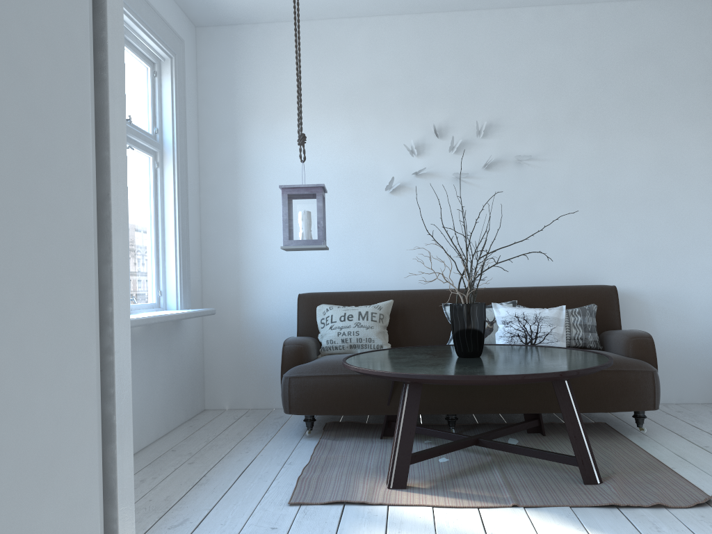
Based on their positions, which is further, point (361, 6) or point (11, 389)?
point (361, 6)

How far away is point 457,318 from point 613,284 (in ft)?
5.92

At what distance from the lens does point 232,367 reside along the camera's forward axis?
4.49 metres

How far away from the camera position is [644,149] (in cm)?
428

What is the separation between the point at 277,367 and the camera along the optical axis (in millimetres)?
4469

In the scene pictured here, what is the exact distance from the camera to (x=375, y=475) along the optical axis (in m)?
2.80

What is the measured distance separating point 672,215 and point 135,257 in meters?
3.55

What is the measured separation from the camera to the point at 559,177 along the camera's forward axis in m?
4.33

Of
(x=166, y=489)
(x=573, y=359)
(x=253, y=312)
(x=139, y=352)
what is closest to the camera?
(x=166, y=489)

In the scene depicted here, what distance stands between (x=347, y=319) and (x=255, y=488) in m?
1.49

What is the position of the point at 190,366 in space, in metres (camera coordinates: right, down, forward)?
(-1.14, 0.60, 4.23)

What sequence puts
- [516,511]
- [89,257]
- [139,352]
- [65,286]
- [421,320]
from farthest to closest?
[421,320]
[139,352]
[516,511]
[89,257]
[65,286]

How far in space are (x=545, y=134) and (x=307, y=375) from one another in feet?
7.86

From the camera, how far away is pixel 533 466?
9.50ft

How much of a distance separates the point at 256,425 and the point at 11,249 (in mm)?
3569

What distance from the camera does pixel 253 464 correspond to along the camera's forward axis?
10.1 feet

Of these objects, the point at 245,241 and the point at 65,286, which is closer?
the point at 65,286

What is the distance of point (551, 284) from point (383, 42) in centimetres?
210

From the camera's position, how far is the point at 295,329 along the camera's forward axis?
446 cm

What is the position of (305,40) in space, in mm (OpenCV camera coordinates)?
(-366, -1726, 4477)

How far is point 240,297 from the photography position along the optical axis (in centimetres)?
449

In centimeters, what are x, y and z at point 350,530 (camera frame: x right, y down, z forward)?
(-2, 90, 220)
